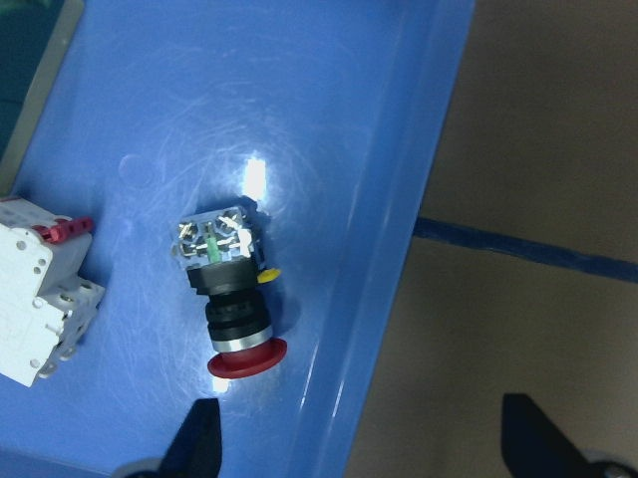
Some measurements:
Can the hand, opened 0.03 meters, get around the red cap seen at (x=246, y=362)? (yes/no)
yes

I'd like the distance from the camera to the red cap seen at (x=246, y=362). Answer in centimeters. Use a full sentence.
The camera is separated from the red cap seen at (x=246, y=362) by 20.1 centimeters.

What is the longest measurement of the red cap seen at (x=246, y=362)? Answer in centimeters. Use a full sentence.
Lengthwise, the red cap seen at (x=246, y=362) comes in at around 3.5 centimeters.

